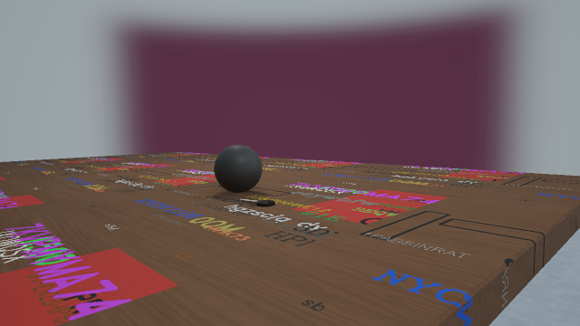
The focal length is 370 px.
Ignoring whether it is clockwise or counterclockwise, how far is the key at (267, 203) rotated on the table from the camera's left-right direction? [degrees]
45°.
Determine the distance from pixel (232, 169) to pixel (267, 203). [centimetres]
9 cm.
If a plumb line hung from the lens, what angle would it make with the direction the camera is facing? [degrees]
85°.
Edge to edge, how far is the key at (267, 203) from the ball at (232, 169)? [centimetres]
4 cm.
